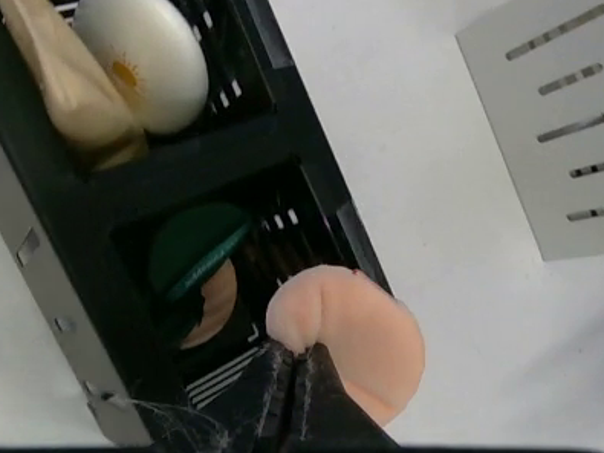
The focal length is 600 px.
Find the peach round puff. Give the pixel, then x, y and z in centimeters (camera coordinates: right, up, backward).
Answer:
(350, 338), at (1.2, -2.6, -13.8)

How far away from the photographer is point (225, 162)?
0.687ft

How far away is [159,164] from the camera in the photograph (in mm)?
199

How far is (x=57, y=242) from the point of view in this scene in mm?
181

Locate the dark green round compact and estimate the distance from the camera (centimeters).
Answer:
(199,247), 25.3 centimeters

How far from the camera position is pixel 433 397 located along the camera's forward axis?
398mm

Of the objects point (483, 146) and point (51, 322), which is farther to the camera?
point (483, 146)

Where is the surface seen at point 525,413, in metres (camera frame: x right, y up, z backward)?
(0.169, -0.141, -0.436)

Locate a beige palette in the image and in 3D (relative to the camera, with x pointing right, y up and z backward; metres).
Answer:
(54, 52), at (-0.068, 0.047, -0.171)

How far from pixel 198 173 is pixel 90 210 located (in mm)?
37

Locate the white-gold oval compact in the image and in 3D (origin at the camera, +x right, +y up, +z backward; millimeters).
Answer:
(141,52), at (-58, 63, -227)

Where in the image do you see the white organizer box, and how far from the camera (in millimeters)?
[597,106], 387 millimeters

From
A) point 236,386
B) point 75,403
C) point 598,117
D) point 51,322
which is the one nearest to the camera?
point 236,386

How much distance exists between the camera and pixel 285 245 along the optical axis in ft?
0.85

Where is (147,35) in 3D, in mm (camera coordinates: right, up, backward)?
(-55, 67, -222)

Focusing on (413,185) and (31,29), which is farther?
(413,185)

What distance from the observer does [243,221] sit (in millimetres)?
260

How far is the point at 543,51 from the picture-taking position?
0.40 m

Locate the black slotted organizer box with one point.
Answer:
(31, 244)

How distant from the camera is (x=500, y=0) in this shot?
1.599ft

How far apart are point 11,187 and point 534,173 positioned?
365 mm

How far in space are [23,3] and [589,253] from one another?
398mm

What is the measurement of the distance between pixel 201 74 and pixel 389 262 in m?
0.21
